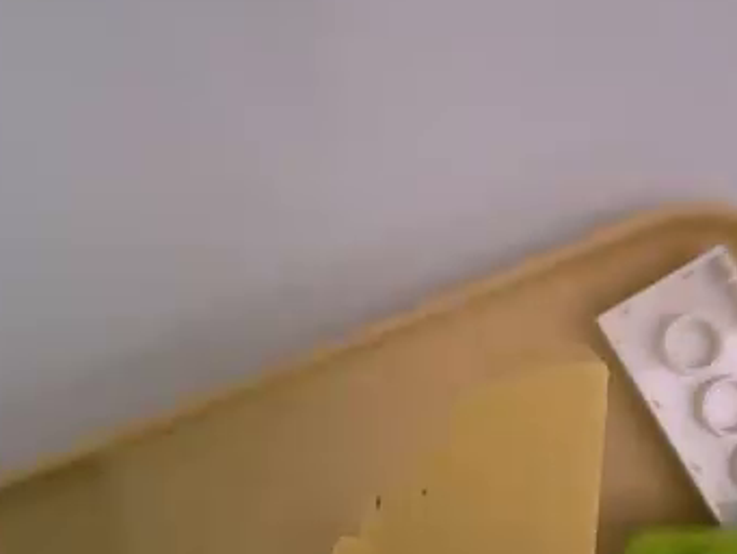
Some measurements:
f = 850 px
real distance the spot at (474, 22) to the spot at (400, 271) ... 0.066 m.
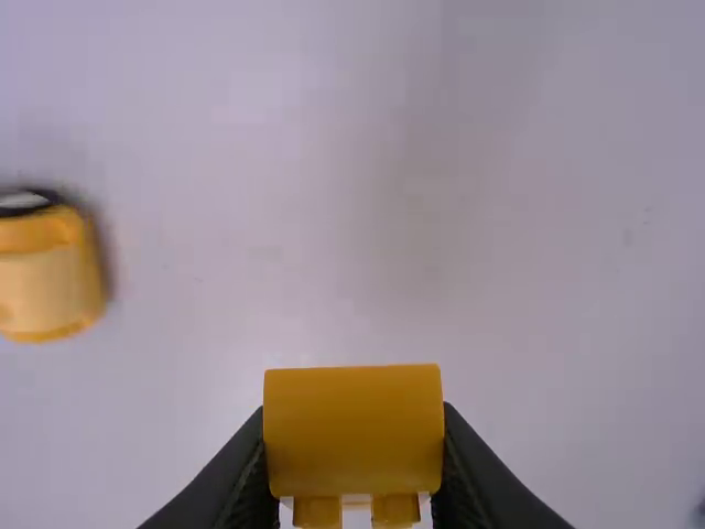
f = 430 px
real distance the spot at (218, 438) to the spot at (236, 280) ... 0.104 m.
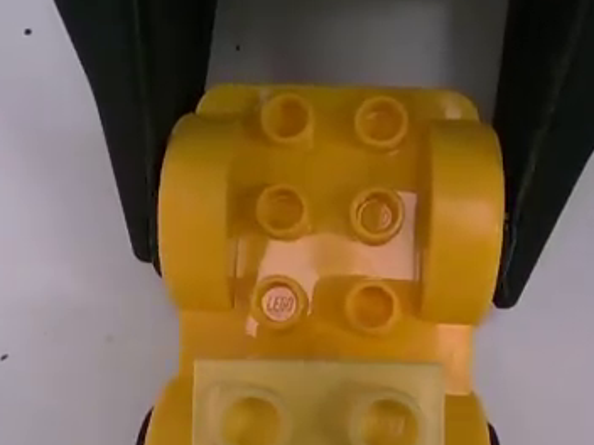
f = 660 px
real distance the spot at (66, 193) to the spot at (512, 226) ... 0.090 m.
